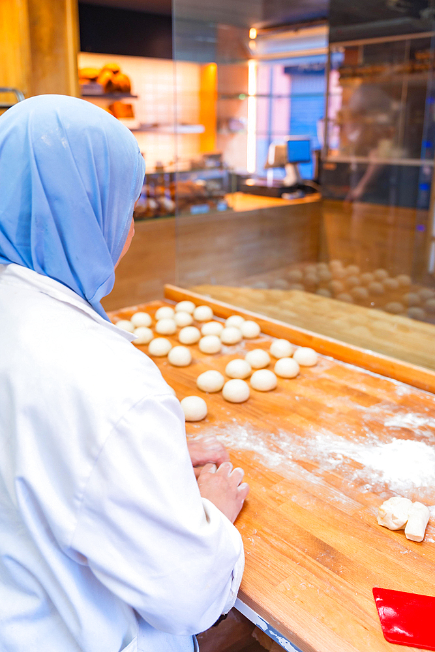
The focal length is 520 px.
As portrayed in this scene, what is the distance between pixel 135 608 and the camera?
2.31 feet

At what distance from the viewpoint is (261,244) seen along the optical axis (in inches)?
107

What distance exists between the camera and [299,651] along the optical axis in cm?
80

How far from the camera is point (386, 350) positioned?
1.78 metres

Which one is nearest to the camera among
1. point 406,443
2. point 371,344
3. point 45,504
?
point 45,504

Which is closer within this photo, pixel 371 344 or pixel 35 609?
pixel 35 609

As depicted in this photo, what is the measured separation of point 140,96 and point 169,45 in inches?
27.7

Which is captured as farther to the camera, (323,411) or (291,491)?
(323,411)

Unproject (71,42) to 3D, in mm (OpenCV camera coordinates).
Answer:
(-912, -1768, 3268)

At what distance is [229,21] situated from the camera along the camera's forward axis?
95.9 inches

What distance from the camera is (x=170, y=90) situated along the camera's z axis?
15.7ft

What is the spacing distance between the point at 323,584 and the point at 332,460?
0.38m

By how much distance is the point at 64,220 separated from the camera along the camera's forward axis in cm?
78

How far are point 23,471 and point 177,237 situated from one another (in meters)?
2.08

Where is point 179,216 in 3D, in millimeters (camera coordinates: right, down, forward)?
(-197, -562, 2680)

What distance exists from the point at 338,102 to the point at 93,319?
2.17m

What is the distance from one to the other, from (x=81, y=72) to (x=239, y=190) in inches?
80.1

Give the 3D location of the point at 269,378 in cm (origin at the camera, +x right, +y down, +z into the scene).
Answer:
(16, 16, 159)

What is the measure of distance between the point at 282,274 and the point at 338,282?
31 cm

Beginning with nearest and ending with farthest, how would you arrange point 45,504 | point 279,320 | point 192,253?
point 45,504 < point 279,320 < point 192,253

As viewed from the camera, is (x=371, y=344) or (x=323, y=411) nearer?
(x=323, y=411)

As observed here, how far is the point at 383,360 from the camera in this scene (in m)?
1.68

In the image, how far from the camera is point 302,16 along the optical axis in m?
2.37
